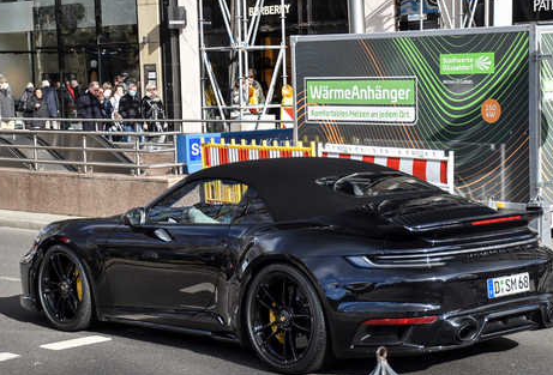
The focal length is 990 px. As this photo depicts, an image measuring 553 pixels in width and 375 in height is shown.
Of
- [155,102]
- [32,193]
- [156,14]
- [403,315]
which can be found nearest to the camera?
[403,315]

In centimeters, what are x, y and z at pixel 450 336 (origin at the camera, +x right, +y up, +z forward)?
(104, -89, 590)

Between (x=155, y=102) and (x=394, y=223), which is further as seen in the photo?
(x=155, y=102)

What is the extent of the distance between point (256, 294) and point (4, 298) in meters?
4.13

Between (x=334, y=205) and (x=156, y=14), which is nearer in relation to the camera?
(x=334, y=205)

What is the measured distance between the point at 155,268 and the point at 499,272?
2.54m

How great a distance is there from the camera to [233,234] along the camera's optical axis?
675 cm

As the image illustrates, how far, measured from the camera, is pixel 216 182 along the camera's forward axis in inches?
284

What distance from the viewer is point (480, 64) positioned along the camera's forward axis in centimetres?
1141

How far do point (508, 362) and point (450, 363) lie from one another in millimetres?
383

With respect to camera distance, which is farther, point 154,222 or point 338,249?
point 154,222

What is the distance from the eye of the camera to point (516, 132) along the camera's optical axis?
1122cm

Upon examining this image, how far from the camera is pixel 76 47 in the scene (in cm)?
3374

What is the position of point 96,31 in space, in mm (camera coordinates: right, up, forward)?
(-5966, 5168, 32998)

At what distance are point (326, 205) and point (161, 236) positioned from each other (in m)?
1.33

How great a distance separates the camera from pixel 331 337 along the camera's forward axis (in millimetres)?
6086

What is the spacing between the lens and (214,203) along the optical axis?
282 inches

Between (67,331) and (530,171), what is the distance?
18.6 feet

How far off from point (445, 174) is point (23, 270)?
4997 mm

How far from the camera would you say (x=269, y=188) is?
6808mm

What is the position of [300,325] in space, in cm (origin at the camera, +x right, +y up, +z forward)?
(15, -88, 631)

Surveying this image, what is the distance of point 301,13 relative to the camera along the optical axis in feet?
91.1

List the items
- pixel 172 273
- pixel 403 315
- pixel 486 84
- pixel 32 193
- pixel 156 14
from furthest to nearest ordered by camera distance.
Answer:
pixel 156 14, pixel 32 193, pixel 486 84, pixel 172 273, pixel 403 315
